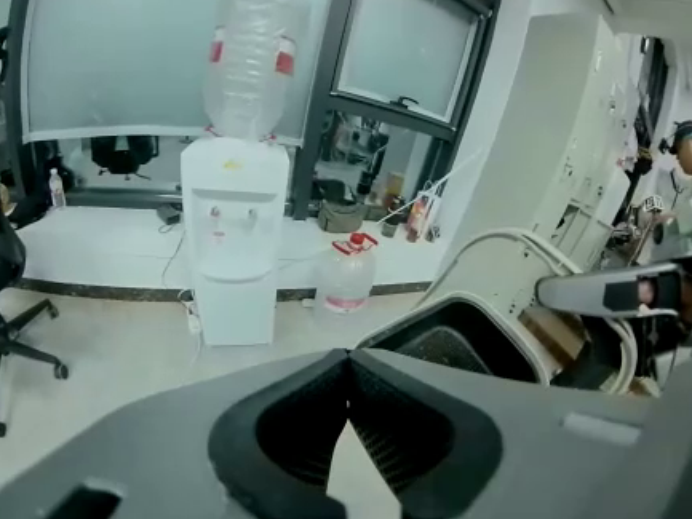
The width across the container at (x=349, y=264) works out to 0.258 metres.
The maximum extent of the container at (x=349, y=264) is roughly 0.383 metres.
